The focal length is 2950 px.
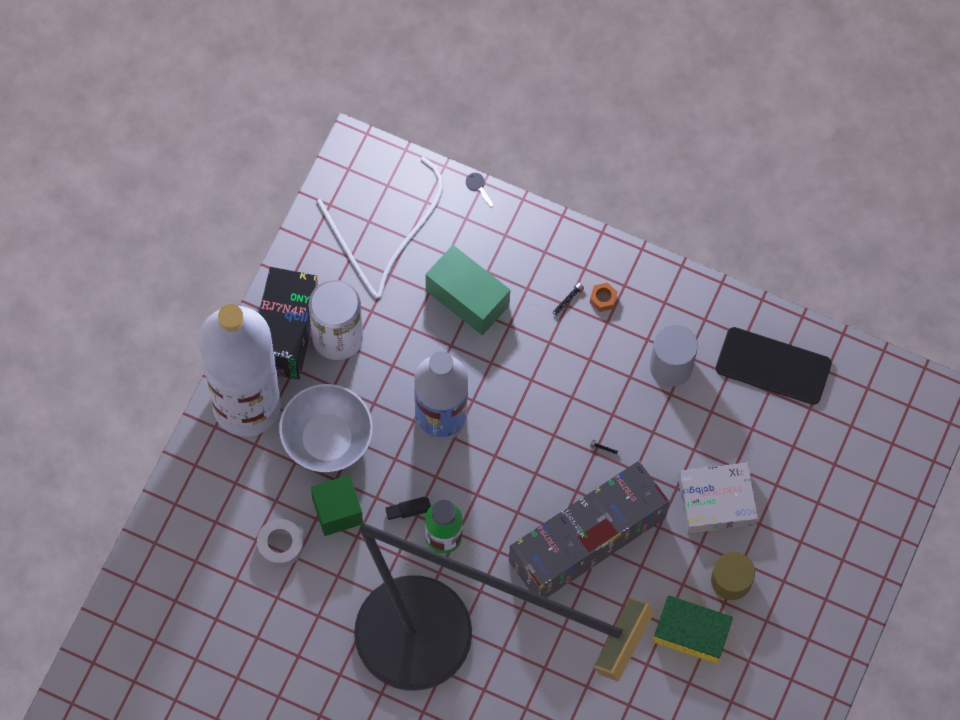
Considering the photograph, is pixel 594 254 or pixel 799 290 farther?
pixel 799 290

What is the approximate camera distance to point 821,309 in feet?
15.725

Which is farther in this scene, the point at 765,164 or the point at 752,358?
the point at 765,164

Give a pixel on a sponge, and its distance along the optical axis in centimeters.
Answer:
(692, 629), 367.3 centimeters

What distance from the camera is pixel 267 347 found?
3.581 meters

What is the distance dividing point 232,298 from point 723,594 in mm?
1351

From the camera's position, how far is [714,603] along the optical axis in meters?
3.718

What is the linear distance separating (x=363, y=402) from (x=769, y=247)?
125.8cm

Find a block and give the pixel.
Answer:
[467,289]

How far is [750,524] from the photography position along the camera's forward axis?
3.748 metres

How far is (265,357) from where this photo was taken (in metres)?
3.583

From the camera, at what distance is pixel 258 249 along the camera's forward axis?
4818 mm

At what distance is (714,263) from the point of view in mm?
4820

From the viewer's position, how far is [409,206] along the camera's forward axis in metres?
3.908

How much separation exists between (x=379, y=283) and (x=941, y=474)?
2.528 ft

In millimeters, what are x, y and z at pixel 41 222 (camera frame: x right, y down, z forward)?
(-719, -226, 4831)

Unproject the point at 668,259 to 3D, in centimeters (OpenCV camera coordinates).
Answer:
(24.9, -13.3, 388.5)

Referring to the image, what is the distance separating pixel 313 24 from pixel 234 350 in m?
1.522
